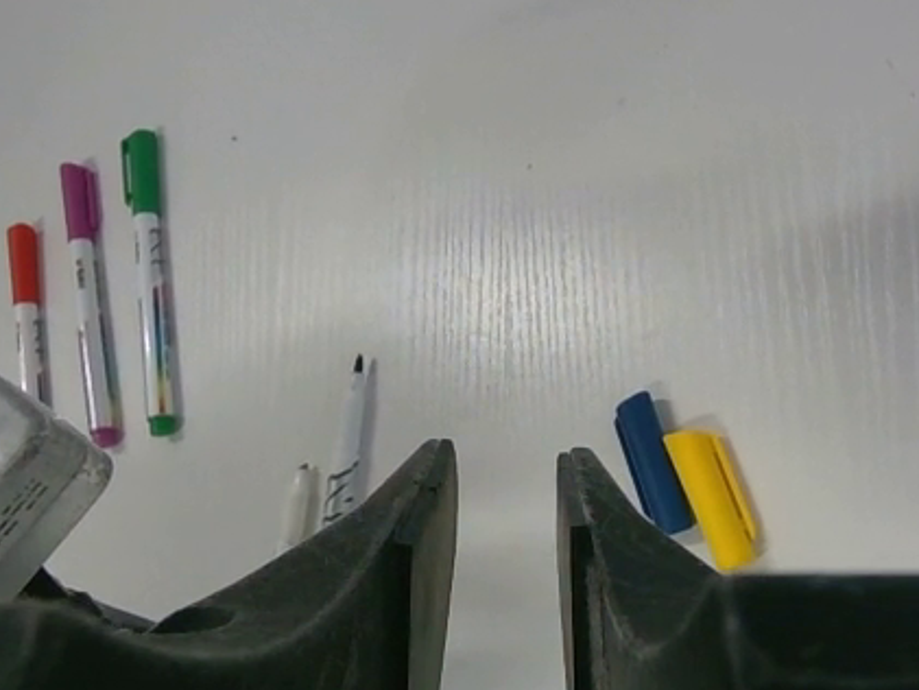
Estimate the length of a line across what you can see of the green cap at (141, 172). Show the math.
Actual size ≈ 3.9 cm
Opposite edges: (139, 129), (143, 212)
Size in pixels = sqrt((143 - 139)^2 + (212 - 129)^2) = 83 px
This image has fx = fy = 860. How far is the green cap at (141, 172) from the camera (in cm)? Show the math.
Distance = focal length * actual size / size in pixels = 860 * 3.9 / 83 = 40.4 cm
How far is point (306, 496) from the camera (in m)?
0.320
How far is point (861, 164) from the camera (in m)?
0.242
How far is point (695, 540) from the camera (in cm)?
25.0
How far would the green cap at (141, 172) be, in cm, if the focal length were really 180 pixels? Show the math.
Distance = focal length * actual size / size in pixels = 180 * 3.9 / 83 = 8.5 cm
